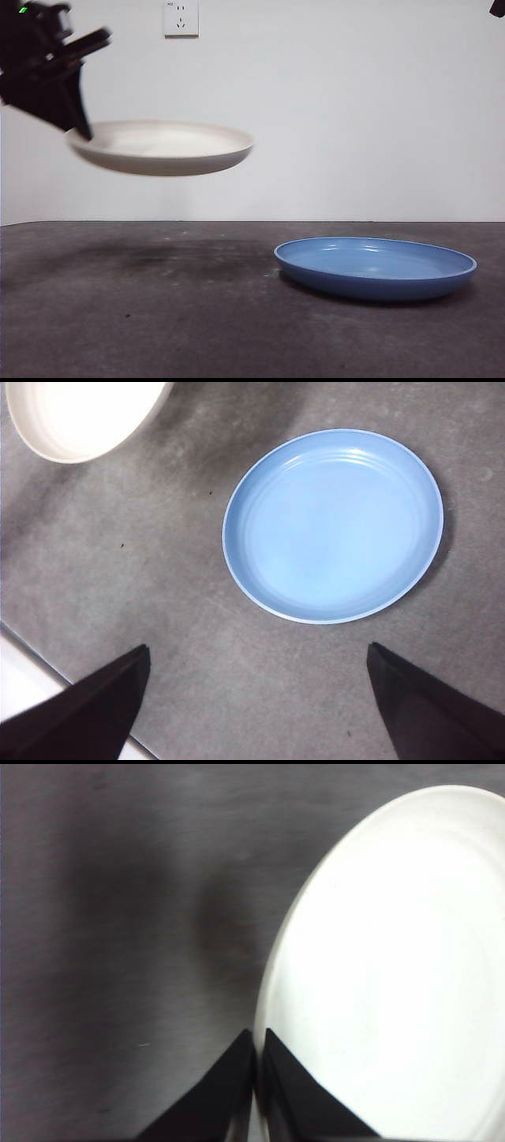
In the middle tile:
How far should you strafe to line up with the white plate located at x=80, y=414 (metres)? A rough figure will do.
left: 0.18 m

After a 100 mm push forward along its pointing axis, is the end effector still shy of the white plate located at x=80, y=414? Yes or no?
yes

